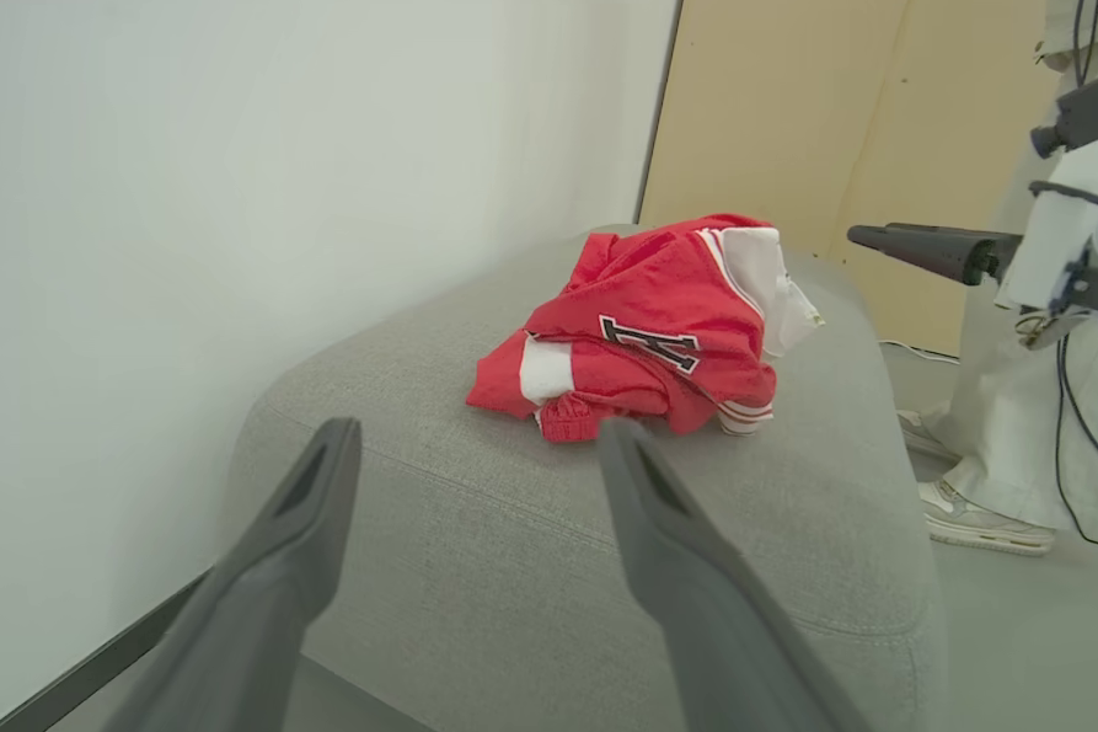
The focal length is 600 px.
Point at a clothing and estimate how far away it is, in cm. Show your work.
Pixel: (680, 308)
Opposite edges: (638, 234), (644, 414)
Apparent size = √((644 − 638)² + (414 − 234)²) = 180 px
Real size ≈ 12.2 cm
Distance from the camera = focal length × real size / apparent size = 600 × 12.2 / 180 = 40.7 cm
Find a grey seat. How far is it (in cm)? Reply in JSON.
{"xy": [483, 628], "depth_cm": 39.8}
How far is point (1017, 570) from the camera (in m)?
0.86
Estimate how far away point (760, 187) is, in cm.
179.5
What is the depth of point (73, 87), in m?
0.41
